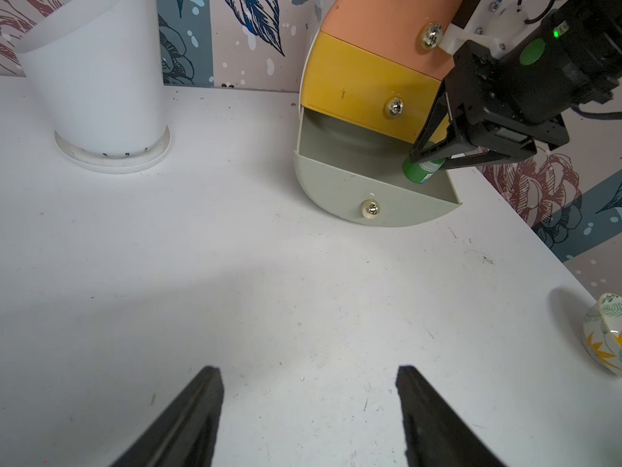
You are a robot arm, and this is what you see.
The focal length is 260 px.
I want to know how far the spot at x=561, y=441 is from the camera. Approximately 30.4 cm.
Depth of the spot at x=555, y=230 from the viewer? Depth: 56.0 cm.
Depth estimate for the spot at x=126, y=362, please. The spot at x=126, y=362 sits about 21.9 cm away.
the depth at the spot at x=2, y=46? About 34.5 cm.
